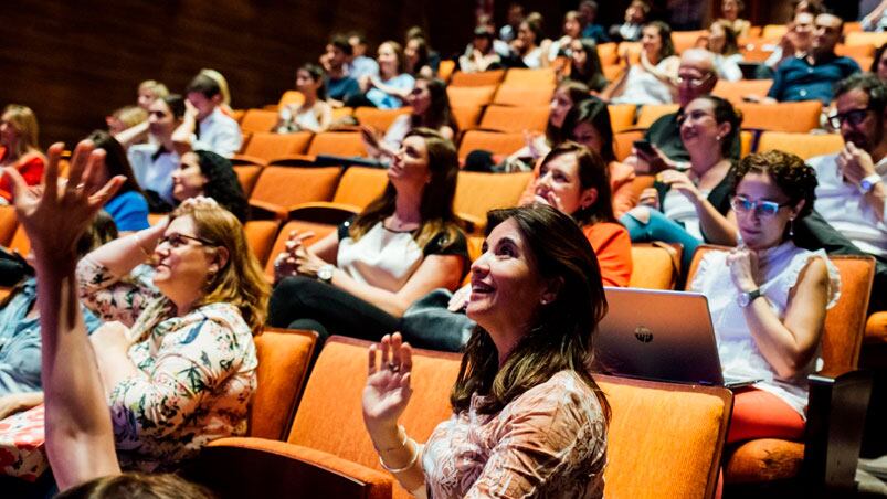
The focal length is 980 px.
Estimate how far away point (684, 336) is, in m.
1.36
